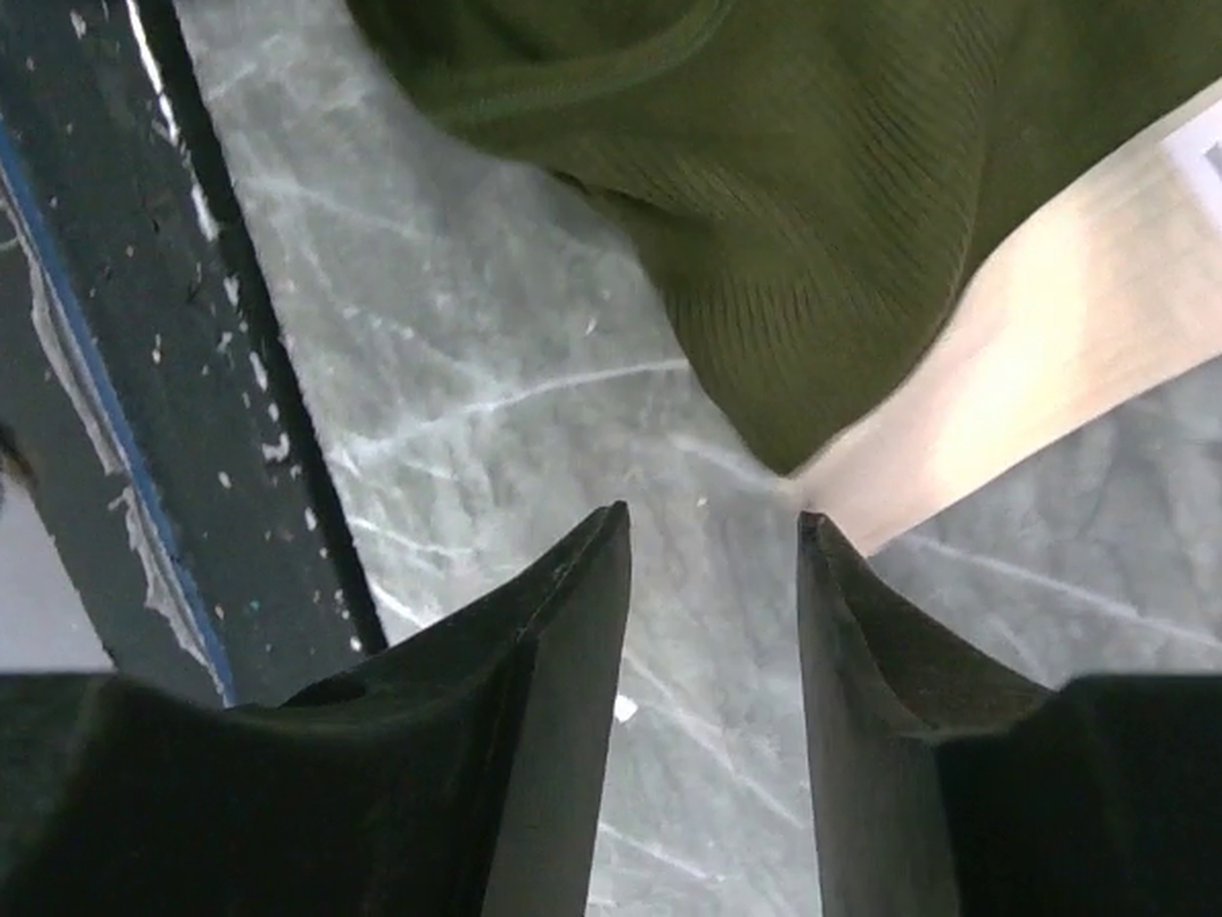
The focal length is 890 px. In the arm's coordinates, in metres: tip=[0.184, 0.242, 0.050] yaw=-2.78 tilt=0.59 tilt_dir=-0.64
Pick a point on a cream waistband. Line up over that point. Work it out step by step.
Cream waistband: pixel (1128, 241)
Going straight down, the gripper lands at: (774, 450)
Error right in the image ≈ 0.060 m
Error up in the image ≈ 0.046 m
Image right, in the arm's axes = (cos(yaw), sin(yaw)) = (cos(-2.78), sin(-2.78)) = (-0.935, -0.354)
Image up, in the arm's axes = (-sin(yaw), cos(yaw)) = (0.354, -0.935)
Move = error right × image right + error up × image up = 0.060 × (-0.935, -0.354) + 0.046 × (0.354, -0.935) = (-0.040, -0.064) m
Goal = tip + move = (0.184, 0.242) + (-0.040, -0.064) = (0.144, 0.178) m
Distance to move = √((-0.040)² + (-0.064)²) = 0.075 m
Already lined up (within 0.02 m)? 0.075 ≥ 0.02, so no
